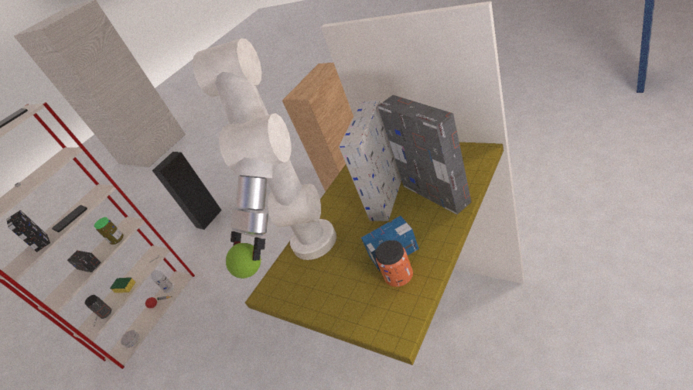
the surface at x=469, y=161 z distance from camera	53.3 in.
estimated 3D distance, the surface at x=296, y=106 to the jar @ x=394, y=263	50.0 in.
the jar @ x=394, y=263 z distance from camera	40.8 in.
the box @ x=388, y=234 depth value	44.3 in.
